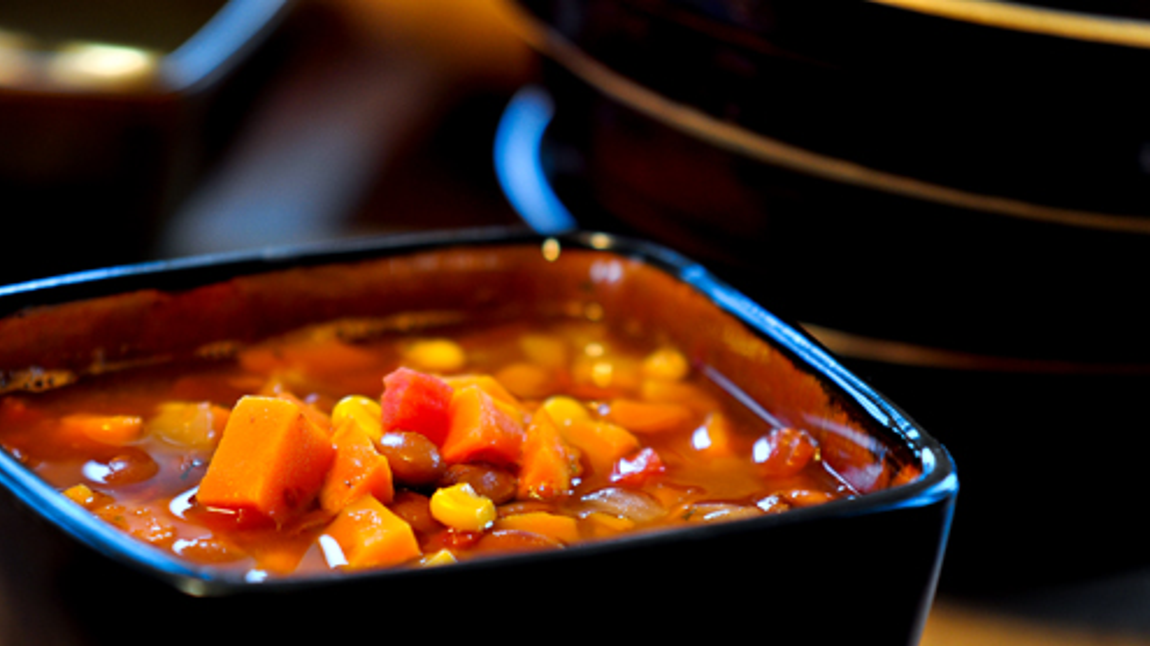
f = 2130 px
The orange carrot cube at column 268, row 461 has a depth from the camera of 28.2 centimeters.
The z-distance from the camera to point column 1021, row 29 is 34.6 centimeters.
In camera coordinates, point column 911, row 256 has a depth of 37.6 centimeters.
The distance of point column 1021, row 29 from the orange carrot cube at column 268, row 461 is about 14.6 centimeters.
Given point column 997, row 596 and point column 907, row 75, the farther one from the lens is point column 997, row 596.
distance from point column 997, row 596 to point column 911, row 256 is roughly 7.7 centimeters
